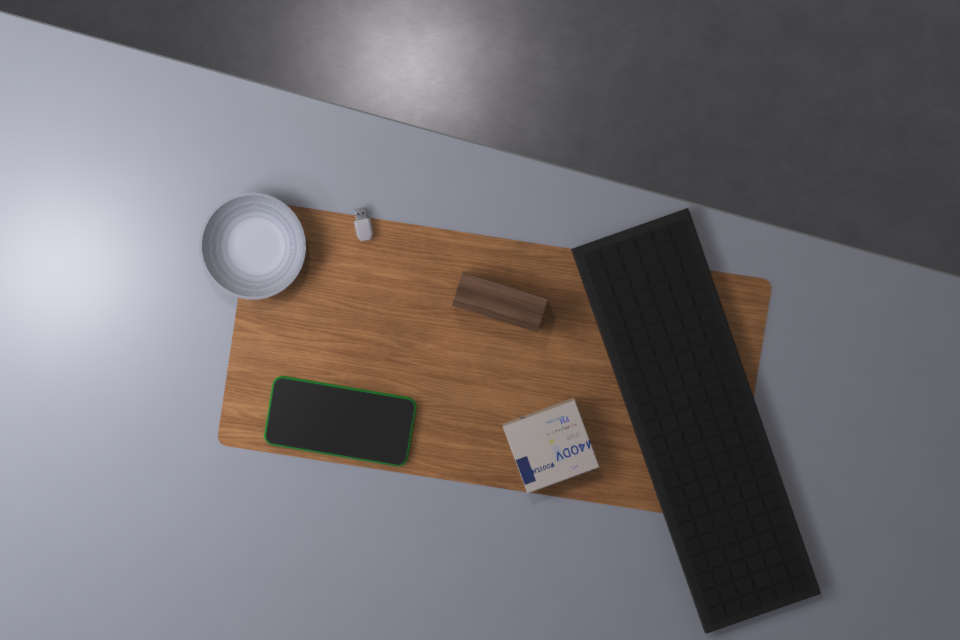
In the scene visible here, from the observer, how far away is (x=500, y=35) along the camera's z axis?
2.195m

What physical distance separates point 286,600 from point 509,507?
0.851 feet

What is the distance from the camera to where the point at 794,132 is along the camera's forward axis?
2202 millimetres

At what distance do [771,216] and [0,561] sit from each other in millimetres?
1253

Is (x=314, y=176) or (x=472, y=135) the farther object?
(x=472, y=135)

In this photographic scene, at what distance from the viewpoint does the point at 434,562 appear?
152.7cm

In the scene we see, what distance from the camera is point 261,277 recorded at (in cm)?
150.6

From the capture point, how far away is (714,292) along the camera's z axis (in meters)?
1.500

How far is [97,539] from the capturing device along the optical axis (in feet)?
5.008

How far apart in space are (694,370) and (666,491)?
132 millimetres

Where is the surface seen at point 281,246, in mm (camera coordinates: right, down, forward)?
(-210, -78, 1507)

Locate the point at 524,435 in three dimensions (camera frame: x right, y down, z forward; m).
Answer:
(0.047, 0.121, 1.493)

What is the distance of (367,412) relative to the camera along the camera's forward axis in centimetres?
151.1

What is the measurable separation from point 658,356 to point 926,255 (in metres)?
0.882

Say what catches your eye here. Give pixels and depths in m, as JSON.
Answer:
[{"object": "keyboard", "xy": [696, 420], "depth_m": 1.506}, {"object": "bowl", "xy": [252, 246], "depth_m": 1.507}]

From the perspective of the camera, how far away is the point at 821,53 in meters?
2.196

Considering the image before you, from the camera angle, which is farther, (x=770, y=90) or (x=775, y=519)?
(x=770, y=90)

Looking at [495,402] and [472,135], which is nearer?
[495,402]
